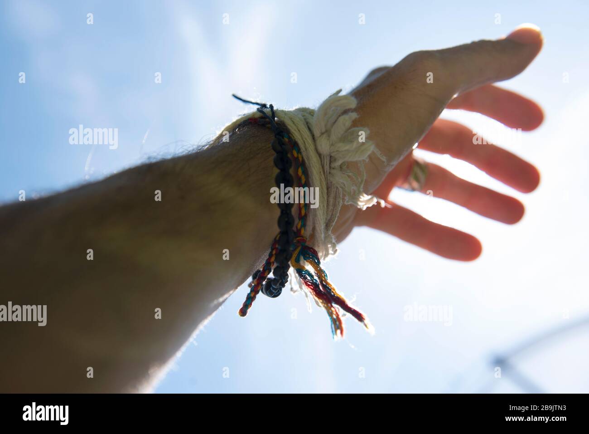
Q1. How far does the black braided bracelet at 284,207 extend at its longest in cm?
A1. 7.3

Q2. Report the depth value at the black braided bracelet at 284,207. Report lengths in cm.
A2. 20.1

